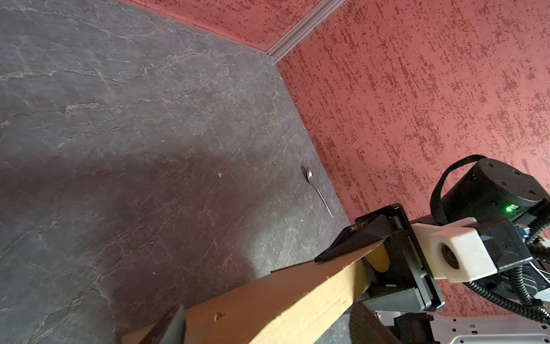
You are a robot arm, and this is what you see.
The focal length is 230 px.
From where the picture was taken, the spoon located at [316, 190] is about 0.647m away.
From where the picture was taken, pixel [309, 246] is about 0.508m away.
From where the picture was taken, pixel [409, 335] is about 0.457m away.
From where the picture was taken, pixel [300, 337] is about 0.131m away.
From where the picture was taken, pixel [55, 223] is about 0.193m away.
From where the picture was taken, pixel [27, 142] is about 0.201m away.
